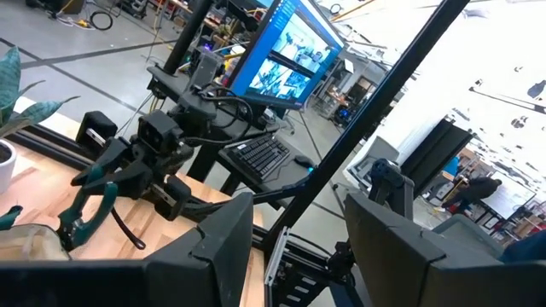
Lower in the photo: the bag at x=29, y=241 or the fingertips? the bag at x=29, y=241
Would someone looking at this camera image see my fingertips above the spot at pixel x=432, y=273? yes
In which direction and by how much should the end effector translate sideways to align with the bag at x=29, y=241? left 0.316 m
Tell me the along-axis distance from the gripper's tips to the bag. 0.185 m
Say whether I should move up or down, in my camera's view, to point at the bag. down
